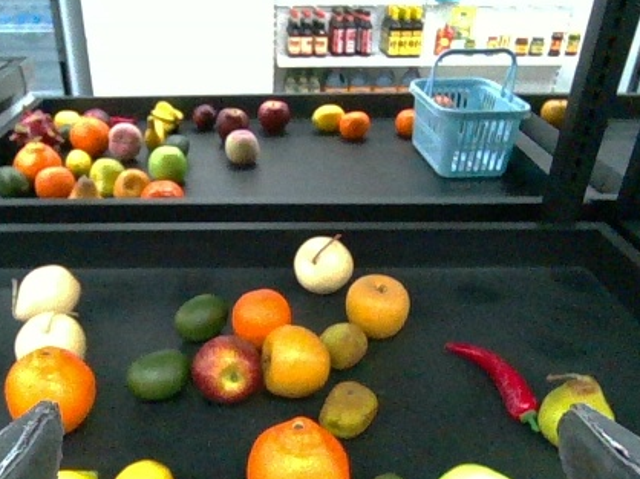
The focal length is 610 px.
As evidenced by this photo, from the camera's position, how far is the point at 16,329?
0.80 metres

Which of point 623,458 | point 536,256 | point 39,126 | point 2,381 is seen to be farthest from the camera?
point 39,126

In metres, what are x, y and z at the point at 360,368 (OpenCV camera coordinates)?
(0.051, 0.164, 0.772)

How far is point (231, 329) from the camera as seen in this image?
0.82m

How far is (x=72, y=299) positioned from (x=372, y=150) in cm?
90.8

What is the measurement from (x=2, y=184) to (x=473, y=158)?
99.6 centimetres

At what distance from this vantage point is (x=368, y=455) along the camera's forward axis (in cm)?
64.0

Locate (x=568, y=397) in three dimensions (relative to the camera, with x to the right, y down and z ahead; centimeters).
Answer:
(26.6, 17.0, 67.1)

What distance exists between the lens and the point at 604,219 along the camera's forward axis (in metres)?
1.10

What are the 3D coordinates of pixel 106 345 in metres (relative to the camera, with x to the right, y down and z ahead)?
(-0.283, 0.140, 0.777)

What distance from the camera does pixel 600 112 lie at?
0.99m

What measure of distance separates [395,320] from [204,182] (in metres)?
0.64

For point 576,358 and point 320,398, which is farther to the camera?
point 576,358

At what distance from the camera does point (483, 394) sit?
74.1 centimetres

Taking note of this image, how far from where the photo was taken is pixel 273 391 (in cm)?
69.3

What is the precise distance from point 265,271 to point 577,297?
47.4cm

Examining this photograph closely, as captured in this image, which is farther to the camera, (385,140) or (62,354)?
(385,140)

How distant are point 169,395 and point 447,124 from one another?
909 millimetres

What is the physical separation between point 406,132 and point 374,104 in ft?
0.61

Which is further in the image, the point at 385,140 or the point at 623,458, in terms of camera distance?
the point at 385,140

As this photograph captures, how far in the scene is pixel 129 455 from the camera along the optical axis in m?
0.61

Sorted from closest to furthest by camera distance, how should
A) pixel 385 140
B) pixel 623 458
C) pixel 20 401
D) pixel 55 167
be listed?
pixel 623 458, pixel 20 401, pixel 55 167, pixel 385 140

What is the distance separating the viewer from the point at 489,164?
1424 mm
